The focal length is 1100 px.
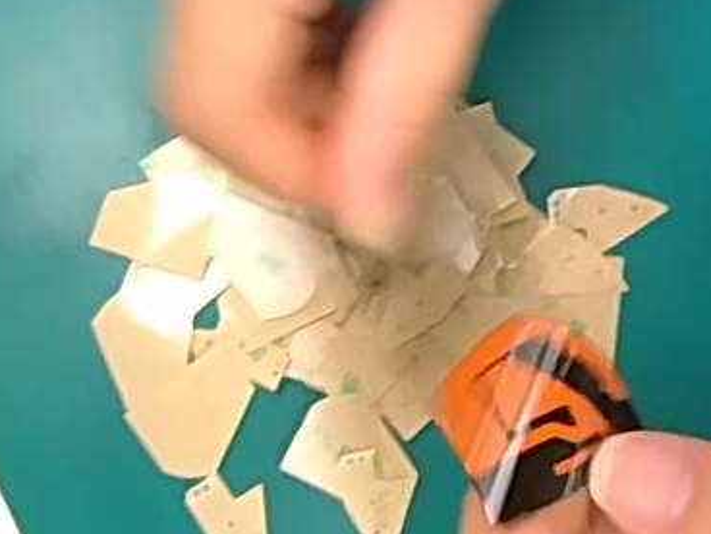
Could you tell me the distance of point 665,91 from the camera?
10.73 inches

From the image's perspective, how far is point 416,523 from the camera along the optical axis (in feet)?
0.844

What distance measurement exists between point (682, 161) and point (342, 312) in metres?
0.089

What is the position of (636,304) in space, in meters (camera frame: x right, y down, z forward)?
(0.066, 0.009, 0.266)

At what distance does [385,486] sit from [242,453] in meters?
0.035

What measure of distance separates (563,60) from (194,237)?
0.320ft

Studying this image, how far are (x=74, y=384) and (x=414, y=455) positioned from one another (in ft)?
0.275

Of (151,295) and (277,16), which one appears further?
(151,295)

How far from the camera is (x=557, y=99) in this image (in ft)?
0.883

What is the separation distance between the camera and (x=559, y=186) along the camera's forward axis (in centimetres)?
26.8

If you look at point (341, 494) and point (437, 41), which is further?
point (341, 494)

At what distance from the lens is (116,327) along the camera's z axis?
0.262m

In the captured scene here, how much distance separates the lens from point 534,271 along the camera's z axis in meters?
0.265

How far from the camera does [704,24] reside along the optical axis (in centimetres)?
27.4

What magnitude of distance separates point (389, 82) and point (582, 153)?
0.091 m

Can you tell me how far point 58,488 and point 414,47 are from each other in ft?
0.455

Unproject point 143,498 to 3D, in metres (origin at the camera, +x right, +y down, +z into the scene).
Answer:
(-0.051, 0.055, 0.257)

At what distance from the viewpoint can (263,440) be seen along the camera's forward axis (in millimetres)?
258

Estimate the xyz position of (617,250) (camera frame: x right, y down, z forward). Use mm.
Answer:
(62, -4, 267)

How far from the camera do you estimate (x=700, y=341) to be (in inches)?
10.50
